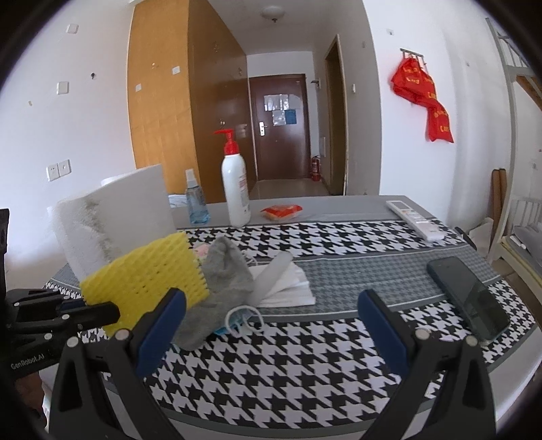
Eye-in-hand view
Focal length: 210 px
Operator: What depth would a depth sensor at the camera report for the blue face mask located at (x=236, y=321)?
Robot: 0.20 m
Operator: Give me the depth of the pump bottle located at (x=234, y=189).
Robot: 0.39 m
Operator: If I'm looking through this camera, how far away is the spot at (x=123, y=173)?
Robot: 1.25 m
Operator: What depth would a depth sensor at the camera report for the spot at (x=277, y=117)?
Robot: 3.35 m
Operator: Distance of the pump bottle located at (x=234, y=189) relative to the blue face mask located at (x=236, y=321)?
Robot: 0.26 m
